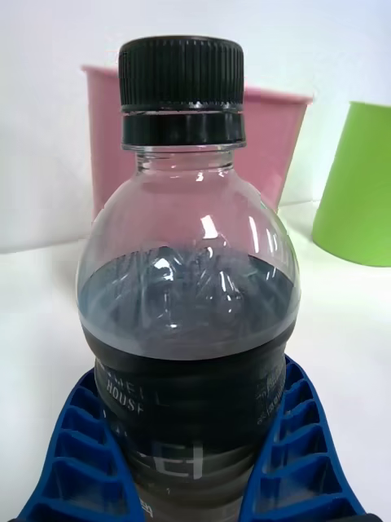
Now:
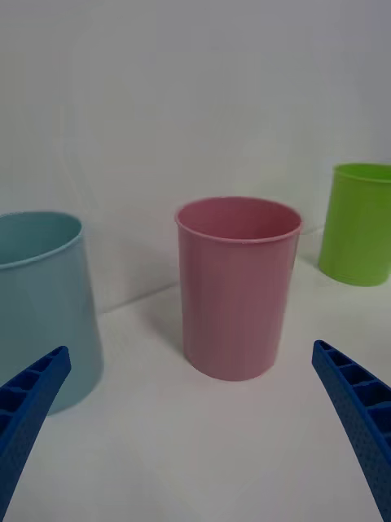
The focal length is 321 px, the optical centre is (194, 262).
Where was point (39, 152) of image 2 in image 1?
out of view
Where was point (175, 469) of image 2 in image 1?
out of view
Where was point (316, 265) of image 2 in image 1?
[309, 236]
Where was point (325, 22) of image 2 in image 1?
out of view
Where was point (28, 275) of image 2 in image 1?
out of view
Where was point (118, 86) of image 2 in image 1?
out of view
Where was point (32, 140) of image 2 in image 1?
out of view
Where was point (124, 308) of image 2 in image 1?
[35, 254]
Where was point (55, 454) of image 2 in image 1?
out of view
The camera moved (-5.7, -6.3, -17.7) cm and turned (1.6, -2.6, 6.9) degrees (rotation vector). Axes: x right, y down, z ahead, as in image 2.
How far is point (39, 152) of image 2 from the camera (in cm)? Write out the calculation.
Match in image 1: out of view, so can't triangulate
Estimated depth ≈ 44.8 cm
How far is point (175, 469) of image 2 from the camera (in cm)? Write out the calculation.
Match in image 1: out of view, so can't triangulate
Estimated depth ≈ 34.9 cm
